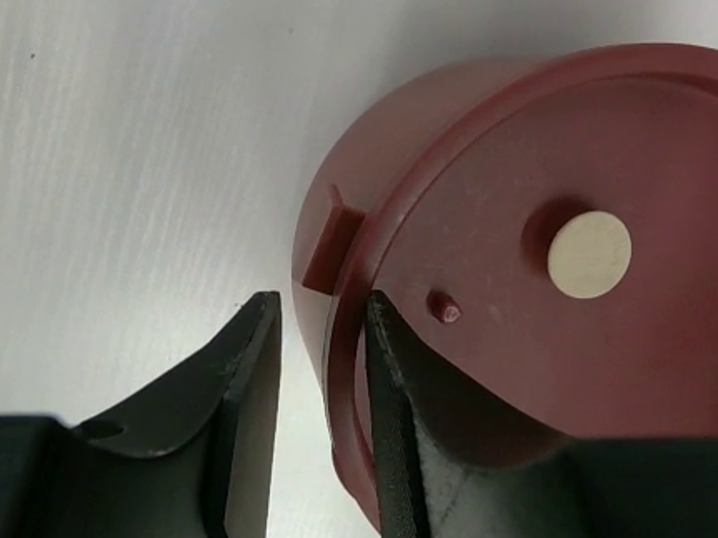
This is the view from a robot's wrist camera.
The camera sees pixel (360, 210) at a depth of 14cm.
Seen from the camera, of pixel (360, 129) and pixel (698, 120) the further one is pixel (360, 129).
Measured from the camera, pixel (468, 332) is 16cm away.
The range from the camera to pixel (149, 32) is 20cm.
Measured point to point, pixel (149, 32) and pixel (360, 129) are 8cm apart.
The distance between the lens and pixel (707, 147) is 16cm.
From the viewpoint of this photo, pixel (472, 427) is 8cm away.
